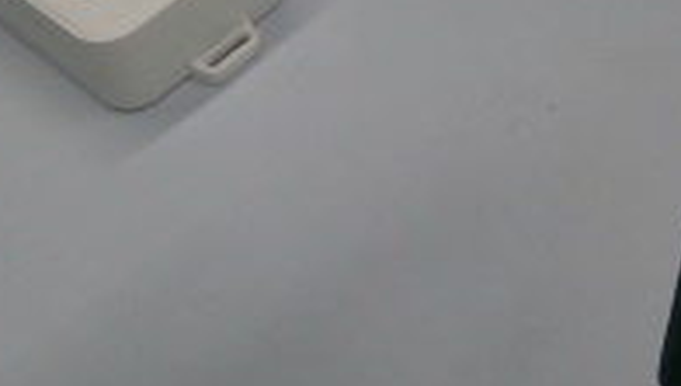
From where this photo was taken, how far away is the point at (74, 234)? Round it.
about 19 centimeters
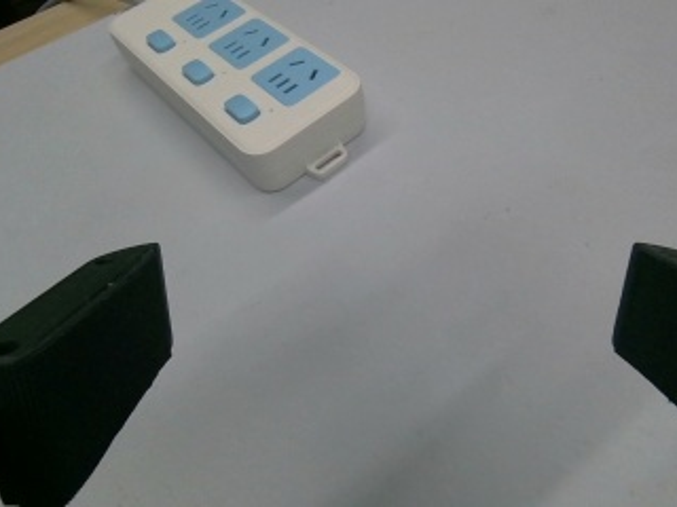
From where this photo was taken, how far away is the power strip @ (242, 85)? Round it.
about 23 centimeters
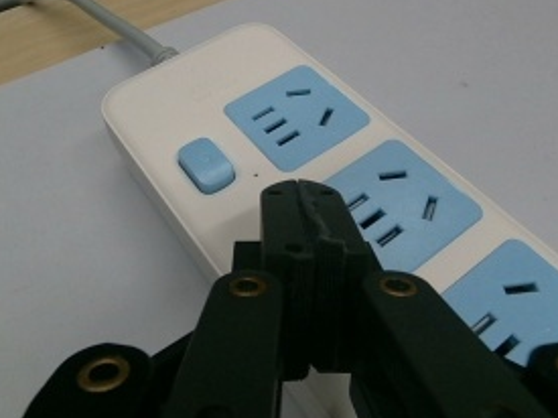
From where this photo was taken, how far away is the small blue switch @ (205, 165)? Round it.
about 12 centimeters
